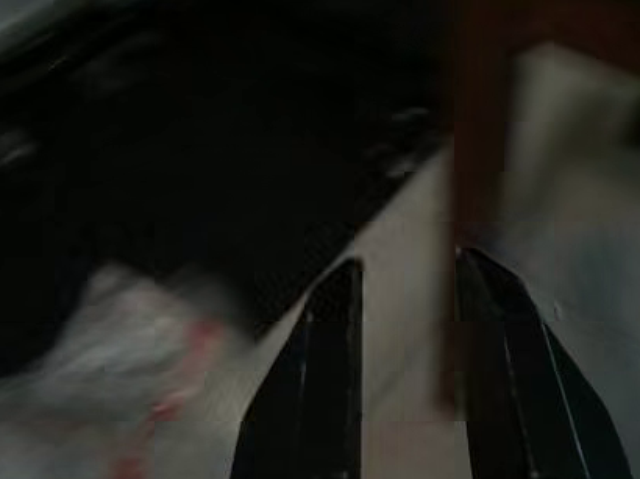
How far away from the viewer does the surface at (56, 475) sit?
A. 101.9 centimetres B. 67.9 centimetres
B

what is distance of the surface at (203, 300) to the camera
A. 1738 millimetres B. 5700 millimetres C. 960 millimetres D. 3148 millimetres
C

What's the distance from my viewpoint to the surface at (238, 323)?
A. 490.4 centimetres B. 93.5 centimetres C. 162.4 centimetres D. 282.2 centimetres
B

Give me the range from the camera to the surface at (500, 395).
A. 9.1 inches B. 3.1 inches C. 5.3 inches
B

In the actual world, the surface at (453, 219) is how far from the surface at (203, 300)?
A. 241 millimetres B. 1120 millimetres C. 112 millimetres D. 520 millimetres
D

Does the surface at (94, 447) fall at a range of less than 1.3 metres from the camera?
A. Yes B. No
A

